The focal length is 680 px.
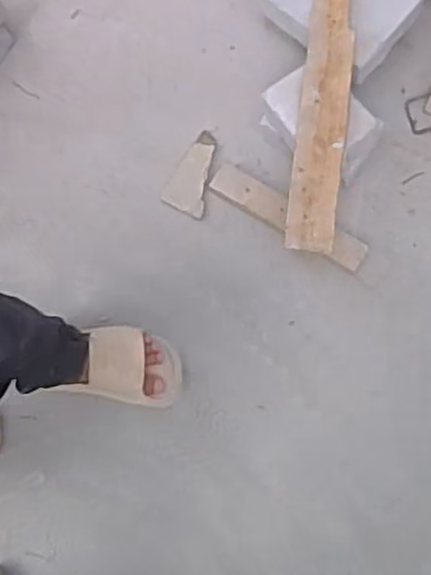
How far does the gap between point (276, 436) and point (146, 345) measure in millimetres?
289

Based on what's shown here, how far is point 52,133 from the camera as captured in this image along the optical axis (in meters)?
1.38

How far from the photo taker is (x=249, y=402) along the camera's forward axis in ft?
4.14

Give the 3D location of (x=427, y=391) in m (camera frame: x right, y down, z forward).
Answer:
(0.381, 0.186, 1.215)

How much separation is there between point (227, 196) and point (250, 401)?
1.285 feet

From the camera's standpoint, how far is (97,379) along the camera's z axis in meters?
1.18

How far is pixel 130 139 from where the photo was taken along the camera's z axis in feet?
4.49

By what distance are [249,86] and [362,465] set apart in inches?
30.25

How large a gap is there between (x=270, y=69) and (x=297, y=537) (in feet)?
2.96

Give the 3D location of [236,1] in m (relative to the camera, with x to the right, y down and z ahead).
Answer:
(0.044, -0.614, 1.437)

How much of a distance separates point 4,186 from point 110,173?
0.21m

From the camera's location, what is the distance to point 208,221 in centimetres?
132.6

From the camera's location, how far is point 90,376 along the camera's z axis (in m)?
1.18

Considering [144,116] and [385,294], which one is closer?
[385,294]

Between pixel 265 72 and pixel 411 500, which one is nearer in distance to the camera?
pixel 411 500

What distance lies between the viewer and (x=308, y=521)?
120.8 centimetres

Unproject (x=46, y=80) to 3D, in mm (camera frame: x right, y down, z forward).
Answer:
(-347, -427, 1417)

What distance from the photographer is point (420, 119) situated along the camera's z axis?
133.9cm

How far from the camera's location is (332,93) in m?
1.18

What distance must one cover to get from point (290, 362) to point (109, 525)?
1.401 ft

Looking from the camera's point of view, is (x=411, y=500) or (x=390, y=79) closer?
(x=411, y=500)
